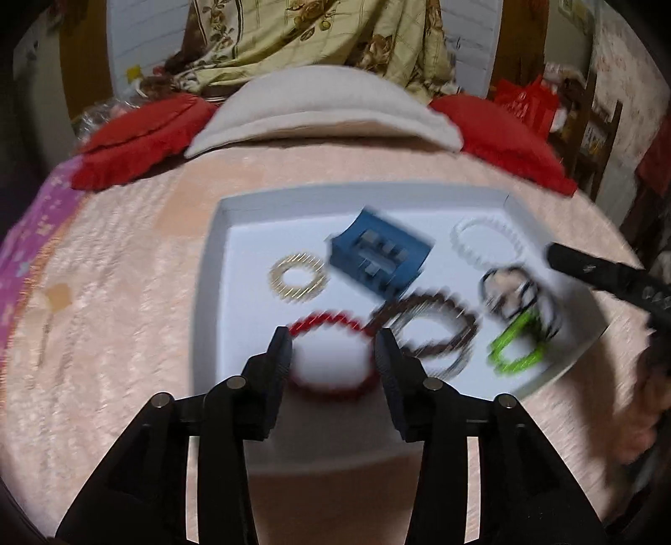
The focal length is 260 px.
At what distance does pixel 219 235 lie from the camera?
0.200 m

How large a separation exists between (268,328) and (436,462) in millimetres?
137

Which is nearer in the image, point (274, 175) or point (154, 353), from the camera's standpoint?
point (154, 353)

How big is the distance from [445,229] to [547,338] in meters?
0.147

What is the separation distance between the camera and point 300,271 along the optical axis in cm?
19.8

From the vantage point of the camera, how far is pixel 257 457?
111 mm

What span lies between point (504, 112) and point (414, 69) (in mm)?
530

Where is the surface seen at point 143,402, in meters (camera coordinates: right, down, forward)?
(-0.124, 0.084, 0.121)

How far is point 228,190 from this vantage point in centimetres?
27.1

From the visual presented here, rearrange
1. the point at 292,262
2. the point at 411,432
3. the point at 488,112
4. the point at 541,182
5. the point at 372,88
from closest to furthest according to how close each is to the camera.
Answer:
the point at 411,432 < the point at 292,262 < the point at 372,88 < the point at 541,182 < the point at 488,112

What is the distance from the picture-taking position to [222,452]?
4.9 cm

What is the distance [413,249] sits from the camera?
178mm

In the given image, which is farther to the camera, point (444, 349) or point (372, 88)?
point (372, 88)

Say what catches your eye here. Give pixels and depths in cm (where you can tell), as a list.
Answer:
- red bead bracelet (327, 325)
- gold ring-shaped bracelet (298, 277)
- folded white towel (319, 109): 32.1 cm
- green bracelet (516, 348)
- white tray (227, 260): 20.3 cm
- brown bead bracelet (428, 331)

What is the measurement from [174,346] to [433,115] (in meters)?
0.452

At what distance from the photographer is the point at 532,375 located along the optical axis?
5.59 inches

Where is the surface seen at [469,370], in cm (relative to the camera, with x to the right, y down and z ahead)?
(9.3, 6.5, 14.8)

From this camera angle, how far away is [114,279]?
0.176 metres
